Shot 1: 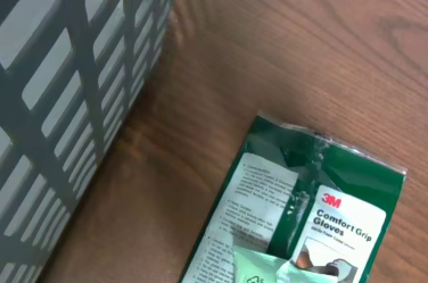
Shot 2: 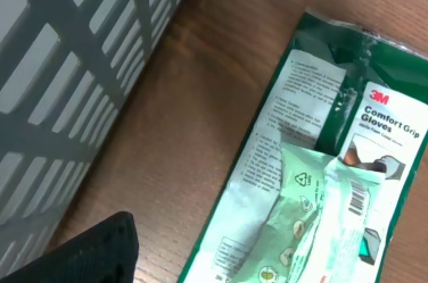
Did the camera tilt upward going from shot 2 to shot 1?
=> yes
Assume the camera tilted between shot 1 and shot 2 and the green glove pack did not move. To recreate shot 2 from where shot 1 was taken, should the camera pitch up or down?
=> down
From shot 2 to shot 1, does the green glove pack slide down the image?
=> yes
